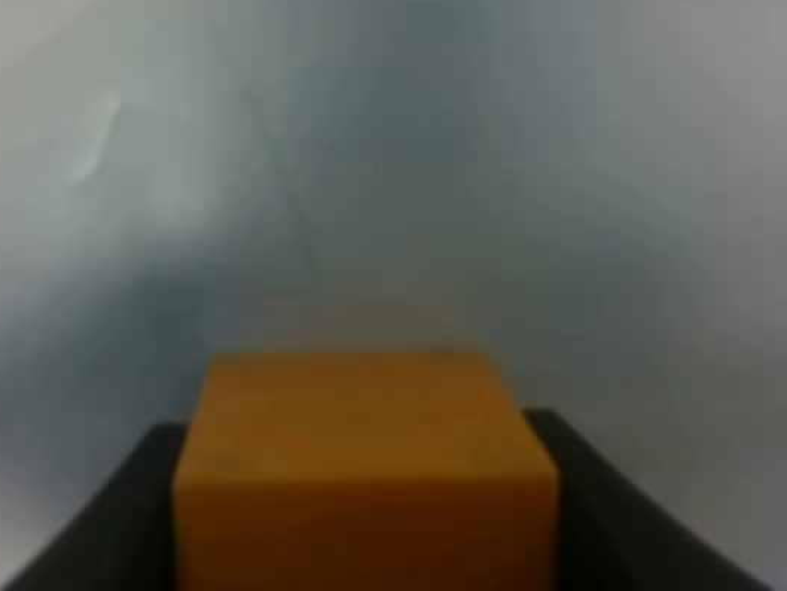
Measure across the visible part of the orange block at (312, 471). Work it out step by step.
True span ≈ 4.1 cm
Edge pixels: (177, 471), (555, 471)
Span in the image = 555 − 177 = 378 px
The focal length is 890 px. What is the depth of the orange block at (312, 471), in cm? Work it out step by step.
Depth = focal length × true span / span in the image = 890 × 4.1 / 378 = 9.7 cm
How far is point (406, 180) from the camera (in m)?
0.12
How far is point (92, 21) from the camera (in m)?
0.12
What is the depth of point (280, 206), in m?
0.12
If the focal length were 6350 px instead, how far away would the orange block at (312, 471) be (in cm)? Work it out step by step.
Depth = focal length × true span / span in the image = 6350 × 4.1 / 378 = 68.9 cm
